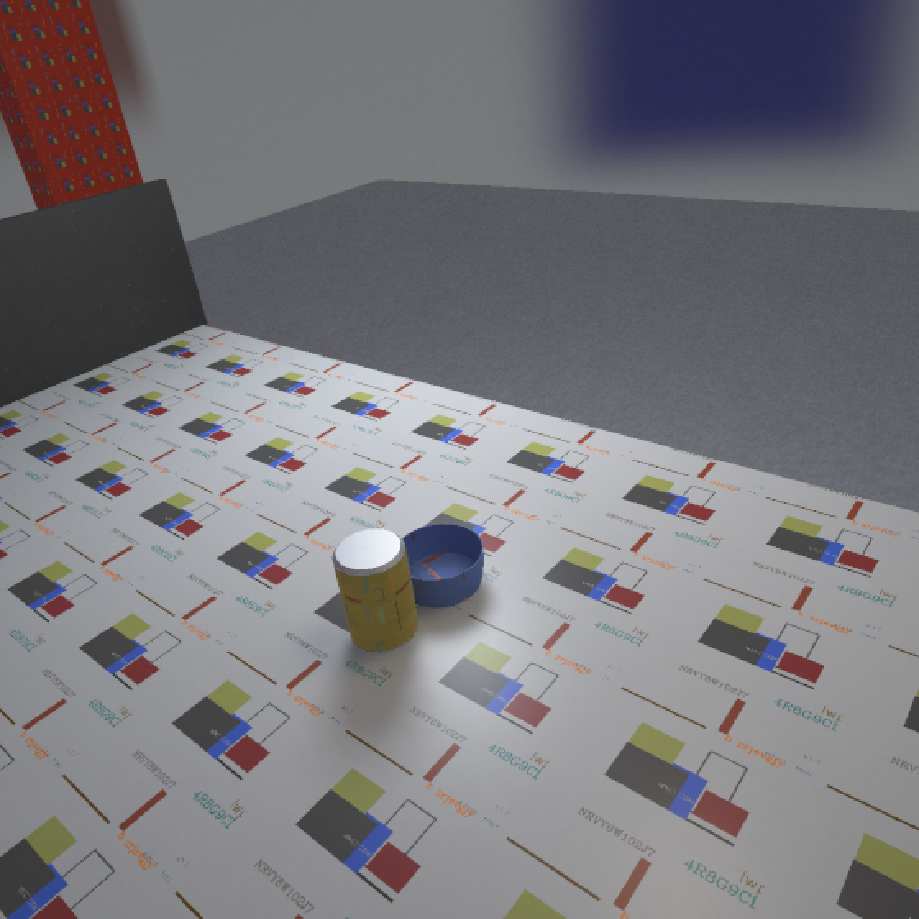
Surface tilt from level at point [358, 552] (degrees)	0
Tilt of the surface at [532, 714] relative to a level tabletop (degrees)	0
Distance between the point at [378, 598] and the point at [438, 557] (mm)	171
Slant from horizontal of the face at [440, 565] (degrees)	0
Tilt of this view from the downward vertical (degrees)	59
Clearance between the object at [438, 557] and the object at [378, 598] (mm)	7
